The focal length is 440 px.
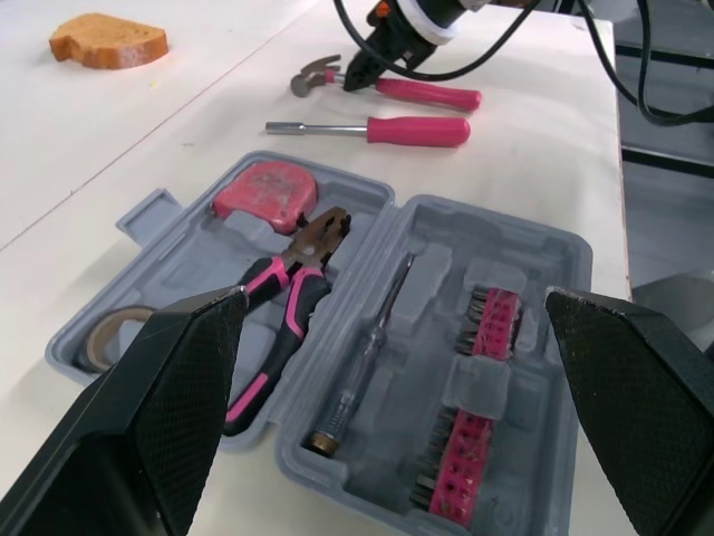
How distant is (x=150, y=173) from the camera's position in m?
0.35

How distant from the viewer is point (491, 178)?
341mm

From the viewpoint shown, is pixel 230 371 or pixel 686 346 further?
pixel 230 371

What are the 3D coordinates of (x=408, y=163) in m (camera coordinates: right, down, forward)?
(0.041, -0.082, 0.353)

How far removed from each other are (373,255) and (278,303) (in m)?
0.06

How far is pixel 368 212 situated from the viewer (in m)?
0.29

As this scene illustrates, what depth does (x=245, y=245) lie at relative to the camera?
0.27 meters

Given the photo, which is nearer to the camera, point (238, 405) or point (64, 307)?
point (238, 405)

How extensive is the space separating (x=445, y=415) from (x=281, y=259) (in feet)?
0.41

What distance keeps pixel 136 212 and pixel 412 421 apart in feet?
0.65

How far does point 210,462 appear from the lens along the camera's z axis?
0.255ft

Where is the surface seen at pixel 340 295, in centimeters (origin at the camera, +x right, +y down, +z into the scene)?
(-1.0, 1.7, 24.1)

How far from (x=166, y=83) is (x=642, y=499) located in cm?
52.2

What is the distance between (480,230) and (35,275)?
28.6cm

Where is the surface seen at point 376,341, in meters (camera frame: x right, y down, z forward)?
(0.010, 0.040, 0.228)

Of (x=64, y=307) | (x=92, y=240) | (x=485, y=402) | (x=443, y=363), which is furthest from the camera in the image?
(x=92, y=240)

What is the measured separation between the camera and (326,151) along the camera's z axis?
0.36 metres

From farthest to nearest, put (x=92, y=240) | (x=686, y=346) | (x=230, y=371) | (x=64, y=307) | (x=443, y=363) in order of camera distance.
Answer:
(x=92, y=240), (x=64, y=307), (x=443, y=363), (x=230, y=371), (x=686, y=346)

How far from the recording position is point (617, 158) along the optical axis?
0.37 m

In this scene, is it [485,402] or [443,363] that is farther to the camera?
[443,363]

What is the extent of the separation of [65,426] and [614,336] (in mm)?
86

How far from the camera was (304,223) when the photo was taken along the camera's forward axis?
0.949ft

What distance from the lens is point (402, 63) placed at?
16.74 inches
